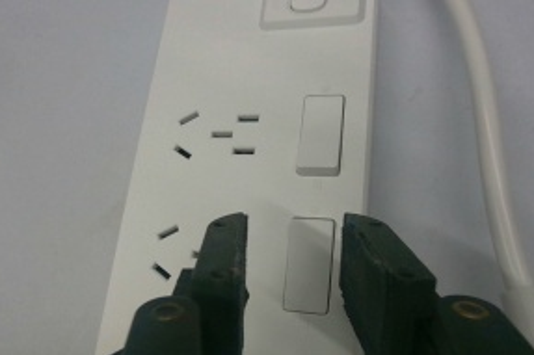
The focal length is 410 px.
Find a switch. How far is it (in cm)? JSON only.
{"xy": [317, 149], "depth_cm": 13.3}
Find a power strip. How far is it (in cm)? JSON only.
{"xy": [253, 144], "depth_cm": 14.0}
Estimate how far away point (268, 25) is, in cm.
15.2
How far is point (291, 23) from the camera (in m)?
0.149
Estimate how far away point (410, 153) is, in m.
0.150
